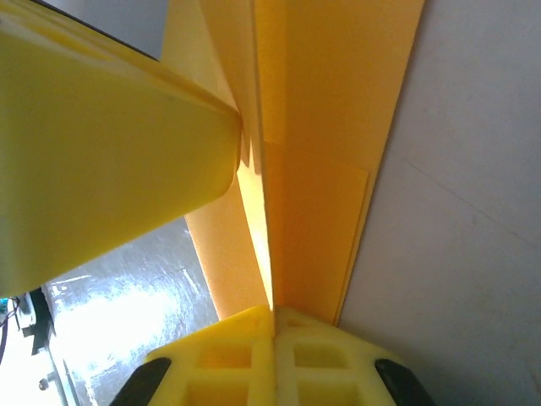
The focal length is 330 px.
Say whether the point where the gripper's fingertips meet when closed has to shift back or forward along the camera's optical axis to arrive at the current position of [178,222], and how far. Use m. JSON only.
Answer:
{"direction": "forward", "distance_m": 0.039}

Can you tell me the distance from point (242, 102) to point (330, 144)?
0.079 ft

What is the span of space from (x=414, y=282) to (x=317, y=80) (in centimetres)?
5.0

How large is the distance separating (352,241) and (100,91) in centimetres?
6.0

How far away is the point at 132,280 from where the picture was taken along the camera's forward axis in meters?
0.167

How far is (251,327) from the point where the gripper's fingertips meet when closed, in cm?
1.7

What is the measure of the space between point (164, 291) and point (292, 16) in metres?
0.118

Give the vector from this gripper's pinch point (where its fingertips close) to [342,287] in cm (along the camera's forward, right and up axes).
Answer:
(-1.3, 1.7, 1.3)

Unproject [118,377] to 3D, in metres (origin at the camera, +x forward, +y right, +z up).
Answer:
(0.189, -0.086, -0.100)

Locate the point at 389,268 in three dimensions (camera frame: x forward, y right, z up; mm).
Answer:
(73, 27, -15)

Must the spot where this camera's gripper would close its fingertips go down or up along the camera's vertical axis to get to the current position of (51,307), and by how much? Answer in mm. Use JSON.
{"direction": "down", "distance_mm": 57}

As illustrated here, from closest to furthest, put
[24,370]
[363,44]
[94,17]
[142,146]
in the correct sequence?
[142,146]
[363,44]
[94,17]
[24,370]

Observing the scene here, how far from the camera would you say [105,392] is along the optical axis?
0.678ft

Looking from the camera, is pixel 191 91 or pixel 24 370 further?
pixel 24 370

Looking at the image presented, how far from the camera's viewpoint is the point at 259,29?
85 millimetres

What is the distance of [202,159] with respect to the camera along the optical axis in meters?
0.061

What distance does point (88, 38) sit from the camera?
0.208ft

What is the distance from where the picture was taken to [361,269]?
0.078m

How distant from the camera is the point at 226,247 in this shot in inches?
4.31

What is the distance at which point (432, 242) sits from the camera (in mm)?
67

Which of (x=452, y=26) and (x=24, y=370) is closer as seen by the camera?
(x=452, y=26)

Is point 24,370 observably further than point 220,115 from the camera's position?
Yes

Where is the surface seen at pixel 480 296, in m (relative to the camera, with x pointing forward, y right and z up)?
(0.061, 0.040, -0.017)

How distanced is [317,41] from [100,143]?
56 mm

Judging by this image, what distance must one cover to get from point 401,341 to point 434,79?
0.055m

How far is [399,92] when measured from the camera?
68 millimetres

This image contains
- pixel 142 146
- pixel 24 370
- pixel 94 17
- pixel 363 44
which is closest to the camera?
pixel 142 146
